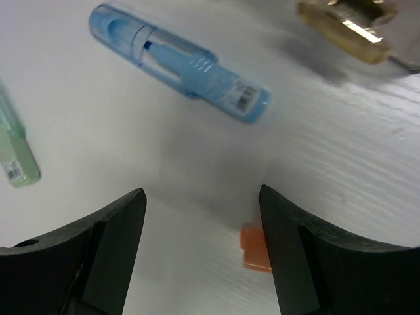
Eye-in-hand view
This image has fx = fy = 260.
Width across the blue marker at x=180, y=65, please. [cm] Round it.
3
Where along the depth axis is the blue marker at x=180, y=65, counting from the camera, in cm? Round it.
14
